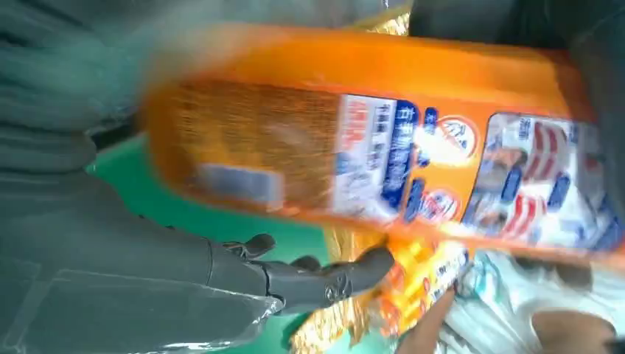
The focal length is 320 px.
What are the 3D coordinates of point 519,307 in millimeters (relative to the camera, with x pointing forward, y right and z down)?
(753, 495, 305)

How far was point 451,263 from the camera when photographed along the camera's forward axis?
57.1 cm

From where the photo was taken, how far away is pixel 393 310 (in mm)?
516

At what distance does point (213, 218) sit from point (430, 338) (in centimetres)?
80.1

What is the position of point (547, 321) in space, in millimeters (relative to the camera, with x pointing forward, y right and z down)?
(705, 525, 319)

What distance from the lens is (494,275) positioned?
80.7cm

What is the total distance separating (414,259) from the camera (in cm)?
46.5

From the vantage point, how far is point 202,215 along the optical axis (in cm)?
26.4

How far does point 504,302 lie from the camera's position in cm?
77.8

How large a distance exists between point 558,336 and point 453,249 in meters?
0.375

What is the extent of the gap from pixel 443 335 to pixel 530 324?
0.714ft

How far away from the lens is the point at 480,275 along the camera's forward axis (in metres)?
0.831

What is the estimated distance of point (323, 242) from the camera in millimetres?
395

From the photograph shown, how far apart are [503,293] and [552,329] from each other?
0.116m

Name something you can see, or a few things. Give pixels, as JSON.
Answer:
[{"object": "blurred bottle", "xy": [368, 147]}]
